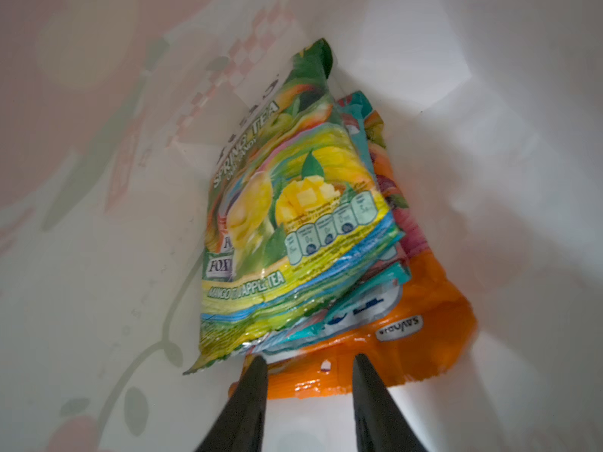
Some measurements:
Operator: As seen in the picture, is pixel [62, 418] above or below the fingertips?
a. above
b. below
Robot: b
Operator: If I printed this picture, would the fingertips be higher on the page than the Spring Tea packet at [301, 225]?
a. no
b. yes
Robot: a
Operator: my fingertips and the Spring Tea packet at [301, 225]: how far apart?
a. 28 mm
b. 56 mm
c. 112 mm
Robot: b
